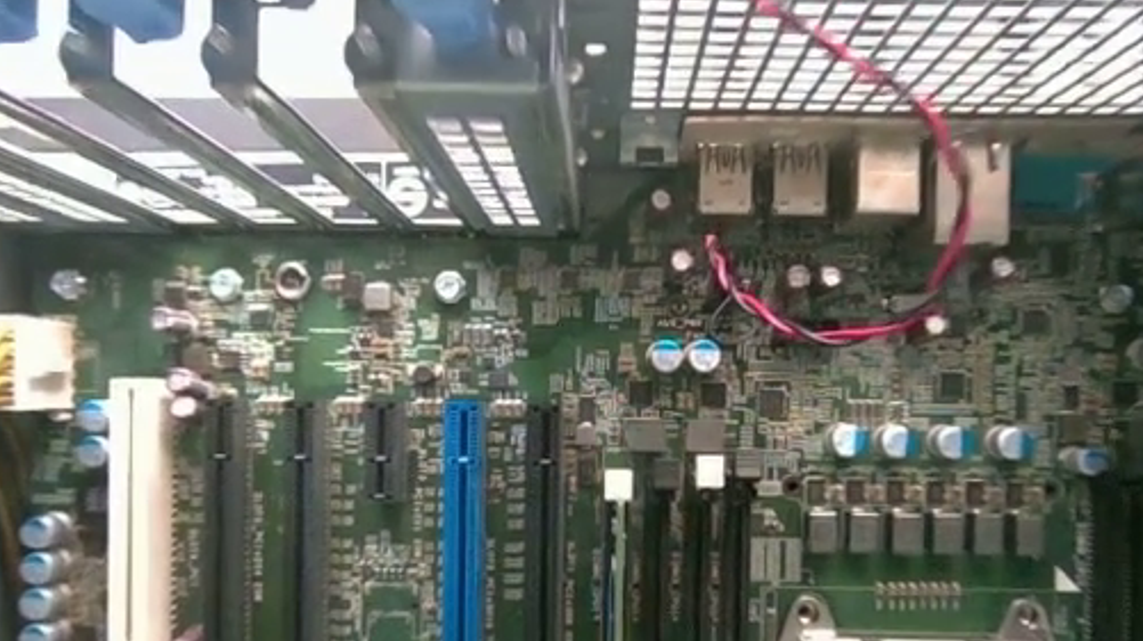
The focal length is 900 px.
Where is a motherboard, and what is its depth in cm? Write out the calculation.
Position in the image: (432, 502)
Edge pixels: (30, 583), (1111, 541)
Span in the image = √((1111 − 30)² + (583 − 541)²) = 1082 px
Real span ≈ 27.7 cm
Depth = focal length × real span ÷ span in the image = 900 × 27.7 ÷ 1082 = 23.0 cm
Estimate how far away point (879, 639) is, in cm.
22.9
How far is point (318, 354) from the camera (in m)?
0.234
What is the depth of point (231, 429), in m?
0.224
